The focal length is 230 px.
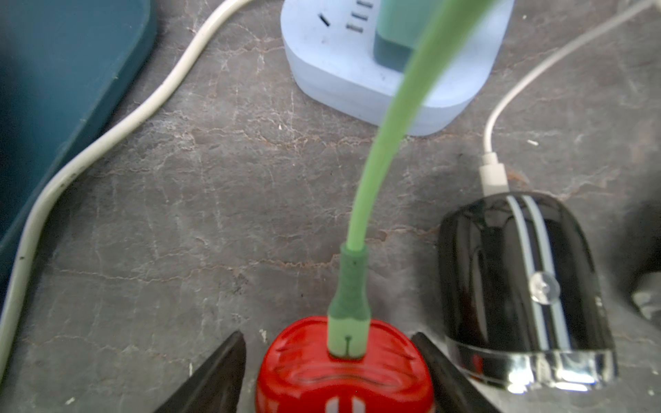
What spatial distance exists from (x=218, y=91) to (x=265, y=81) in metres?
0.027

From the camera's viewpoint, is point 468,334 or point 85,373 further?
point 85,373

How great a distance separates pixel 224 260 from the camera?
119mm

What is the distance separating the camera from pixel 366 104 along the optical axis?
0.358 feet

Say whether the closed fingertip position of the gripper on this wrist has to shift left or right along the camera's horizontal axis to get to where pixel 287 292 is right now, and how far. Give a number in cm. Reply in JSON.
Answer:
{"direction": "left", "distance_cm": 2.0}

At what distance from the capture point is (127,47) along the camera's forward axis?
12.2 cm

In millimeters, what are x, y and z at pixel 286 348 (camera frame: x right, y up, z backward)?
(-13, -42, -74)

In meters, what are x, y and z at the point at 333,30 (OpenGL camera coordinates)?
(0.002, 0.074, -0.103)

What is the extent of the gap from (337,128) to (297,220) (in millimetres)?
52

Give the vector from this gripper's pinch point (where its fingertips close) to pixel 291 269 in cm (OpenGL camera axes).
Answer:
(-1.9, 2.1, -2.2)

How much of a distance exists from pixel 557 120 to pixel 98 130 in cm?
24.7

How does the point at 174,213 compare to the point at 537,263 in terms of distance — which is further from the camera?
the point at 174,213

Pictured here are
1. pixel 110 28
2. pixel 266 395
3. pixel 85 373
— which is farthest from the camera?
pixel 110 28

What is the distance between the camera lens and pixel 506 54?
0.131 metres

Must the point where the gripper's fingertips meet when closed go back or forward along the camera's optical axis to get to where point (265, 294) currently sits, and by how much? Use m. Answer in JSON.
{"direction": "forward", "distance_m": 0.020}

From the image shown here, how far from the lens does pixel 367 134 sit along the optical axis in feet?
0.415

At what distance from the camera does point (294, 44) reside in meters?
0.103

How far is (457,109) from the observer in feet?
0.335

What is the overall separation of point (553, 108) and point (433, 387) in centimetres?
14.7

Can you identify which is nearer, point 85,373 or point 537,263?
point 537,263

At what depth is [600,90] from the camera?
0.126 meters

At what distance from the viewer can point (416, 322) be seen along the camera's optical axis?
0.111m

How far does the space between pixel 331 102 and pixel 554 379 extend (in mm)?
137

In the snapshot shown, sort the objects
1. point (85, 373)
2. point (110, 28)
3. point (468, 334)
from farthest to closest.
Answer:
point (110, 28) → point (85, 373) → point (468, 334)

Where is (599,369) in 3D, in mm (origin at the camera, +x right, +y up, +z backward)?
(94, -52, -80)

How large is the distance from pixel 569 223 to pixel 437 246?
0.049m

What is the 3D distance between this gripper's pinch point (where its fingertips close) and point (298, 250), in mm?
41
